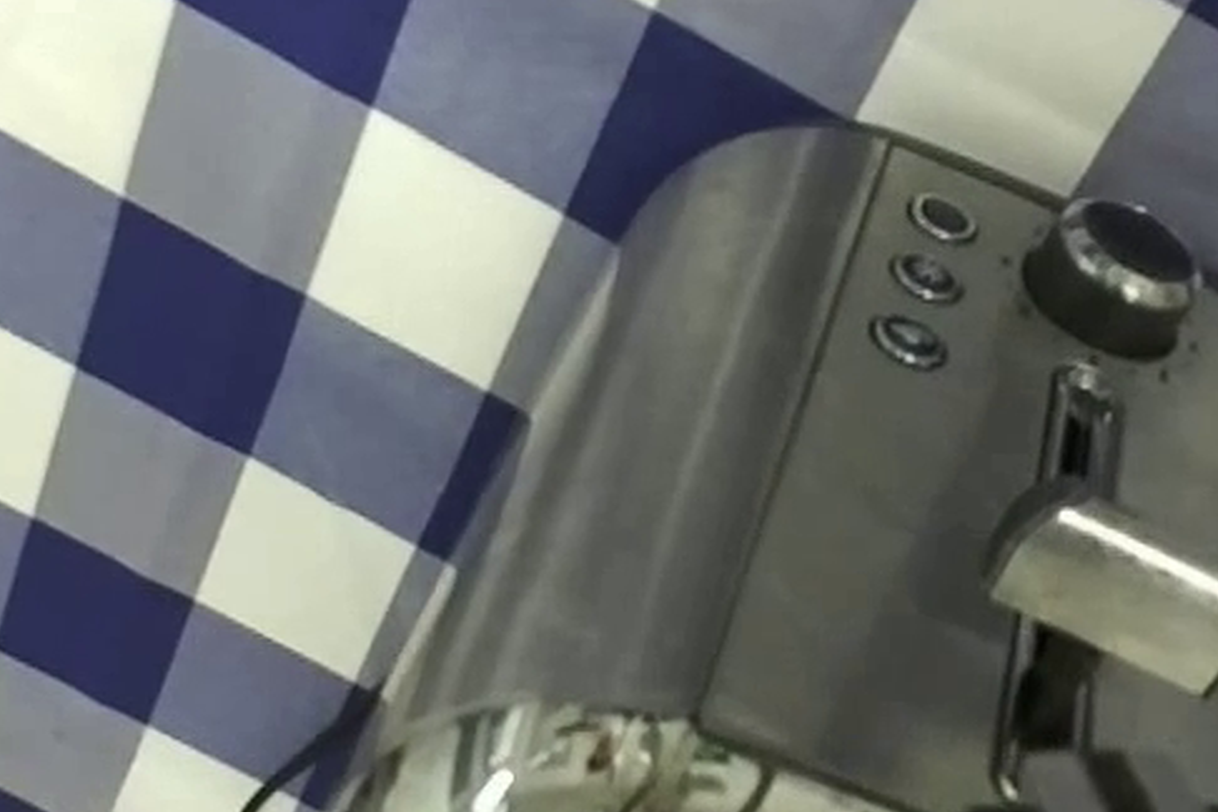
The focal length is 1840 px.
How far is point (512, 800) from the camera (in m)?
0.216
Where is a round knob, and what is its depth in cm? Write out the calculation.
Pixel: (1113, 279)
Endpoints: (1051, 227), (1180, 331)
Apparent size = √((1180 − 1051)² + (331 − 227)²) = 166 px
Actual size ≈ 2.6 cm
Depth = focal length × actual size ÷ apparent size = 1840 × 2.6 ÷ 166 = 28.8 cm
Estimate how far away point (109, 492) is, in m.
0.410
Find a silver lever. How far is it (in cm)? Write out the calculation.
Pixel: (1119, 592)
Endpoints: (1093, 648), (1153, 527)
Apparent size = √((1153 − 1093)² + (648 − 527)²) = 135 px
Actual size ≈ 1.6 cm
Depth = focal length × actual size ÷ apparent size = 1840 × 1.6 ÷ 135 = 21.8 cm
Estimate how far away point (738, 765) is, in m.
0.209
